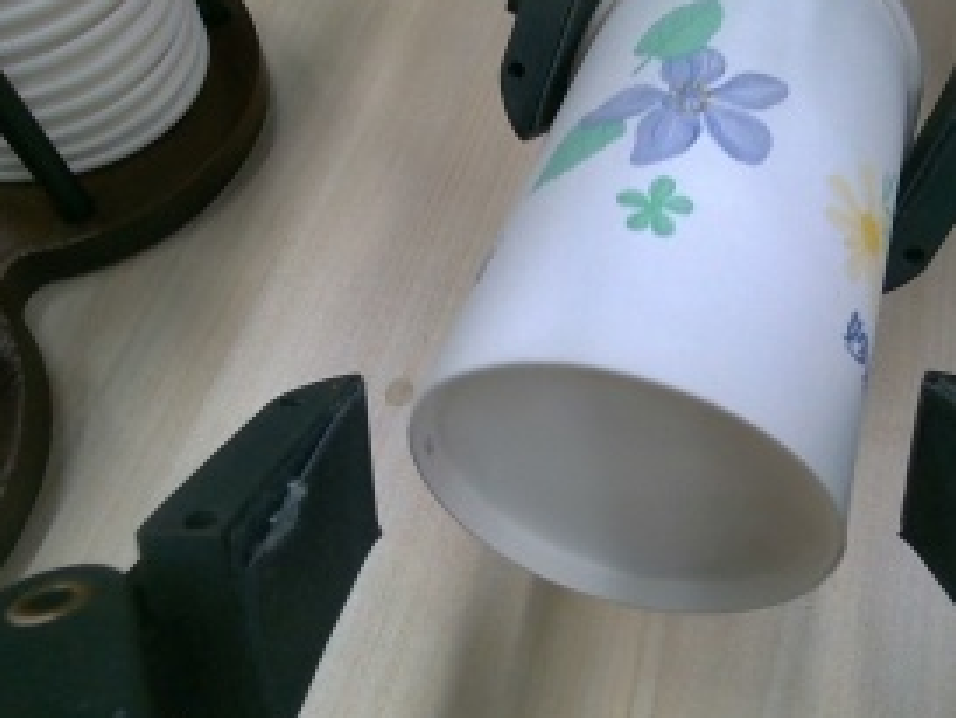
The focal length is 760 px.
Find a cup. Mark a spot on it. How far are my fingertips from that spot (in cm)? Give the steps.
Where the fingertips would meet: pixel (633, 422), depth ≈ 11.4 cm
Cup: pixel (635, 415), depth ≈ 8.0 cm
Forward = object depth − fingertip depth = 8.0 − 11.4 = -3.4 cm
Right of the fingertips ≈ -0.3 cm
Down from the fingertips ≈ -0.3 cm
Distance = √(forward² + right² + down²) = √((-3.4)² + (-0.3)² + (-0.3)²) = 3.4 cm
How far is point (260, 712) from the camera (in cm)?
6.8
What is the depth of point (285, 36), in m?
0.209
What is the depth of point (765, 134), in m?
0.091
